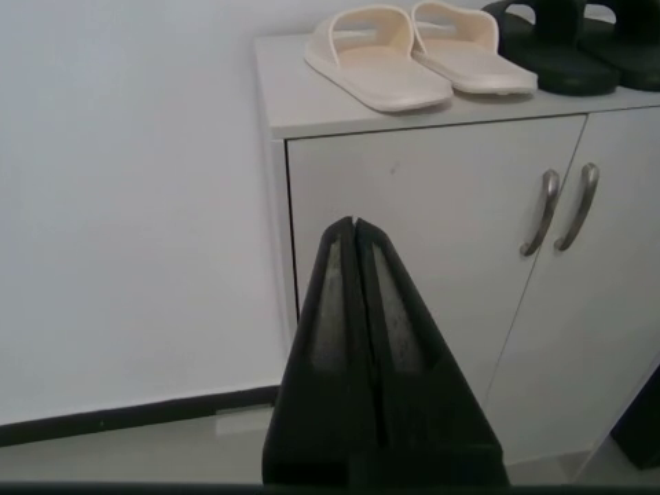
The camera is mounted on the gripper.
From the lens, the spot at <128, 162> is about 63.6 cm away.
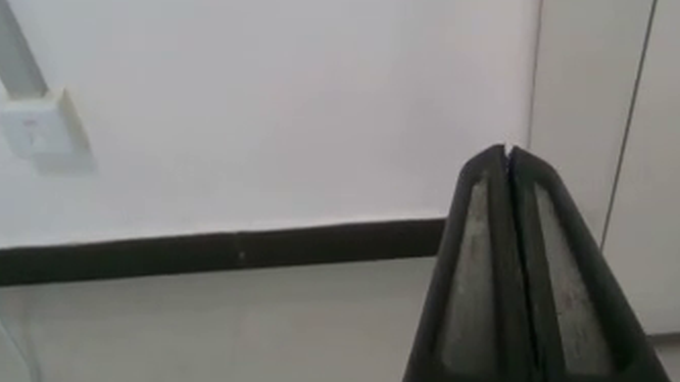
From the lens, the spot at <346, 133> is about 85.9 cm away.
